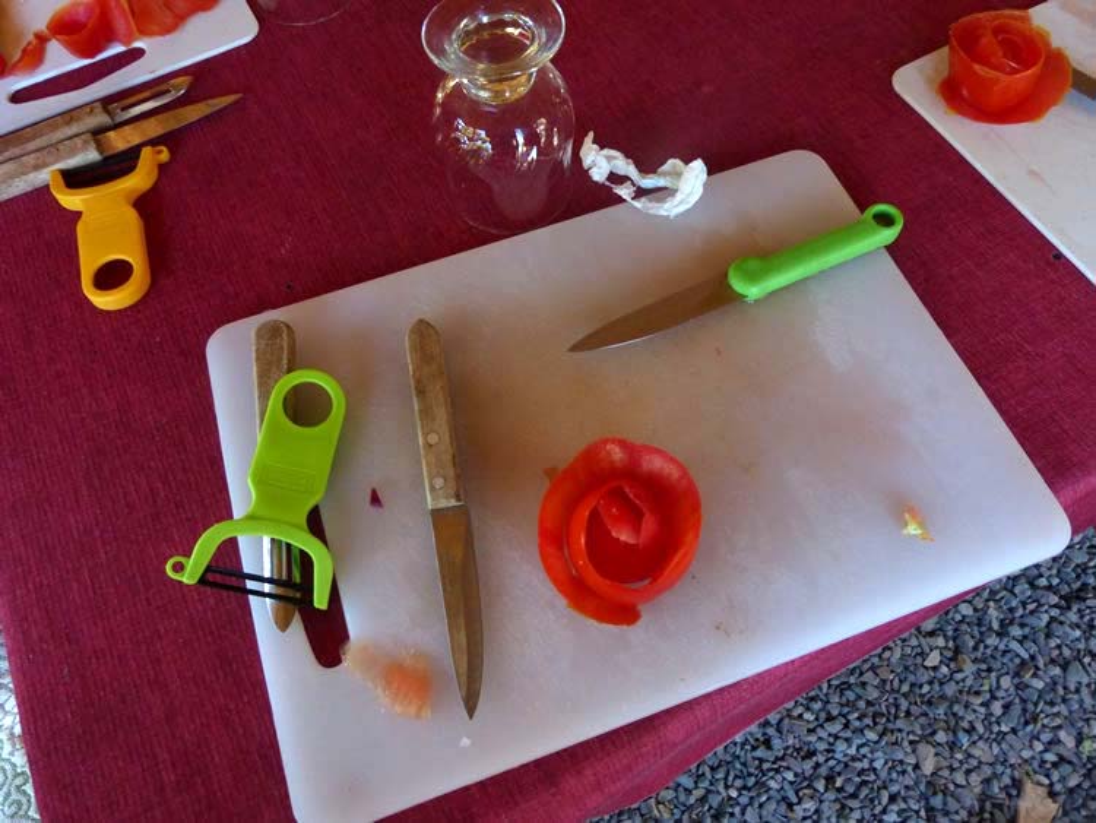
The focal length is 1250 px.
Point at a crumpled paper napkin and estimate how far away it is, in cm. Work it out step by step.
Location: (664, 177)
Edges: (579, 157), (702, 193)
Span in pixels = sqrt((702 - 579)^2 + (193 - 157)^2) = 128 px
Real span ≈ 6.9 cm
Depth = focal length * real span / span in pixels = 1250 * 6.9 / 128 = 67.4 cm
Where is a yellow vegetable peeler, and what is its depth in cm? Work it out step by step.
Location: (113, 228)
Edges: (107, 310), (145, 146)
Span in pixels = sqrt((145 - 107)^2 + (310 - 146)^2) = 168 px
Real span ≈ 9.3 cm
Depth = focal length * real span / span in pixels = 1250 * 9.3 / 168 = 69.2 cm
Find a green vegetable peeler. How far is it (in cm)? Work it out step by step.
Location: (278, 497)
Edges: (240, 591), (328, 374)
Span in pixels = sqrt((328 - 240)^2 + (591 - 374)^2) = 234 px
Real span ≈ 11.0 cm
Depth = focal length * real span / span in pixels = 1250 * 11.0 / 234 = 58.8 cm
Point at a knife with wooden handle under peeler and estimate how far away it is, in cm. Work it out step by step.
Location: (266, 379)
Edges: (272, 320), (281, 630)
Span in pixels = sqrt((281 - 272)^2 + (630 - 320)^2) = 310 px
Real span ≈ 15.5 cm
Depth = focal length * real span / span in pixels = 1250 * 15.5 / 310 = 62.5 cm
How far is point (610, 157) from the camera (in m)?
0.69
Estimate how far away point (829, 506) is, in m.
0.60
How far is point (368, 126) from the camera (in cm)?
73.6
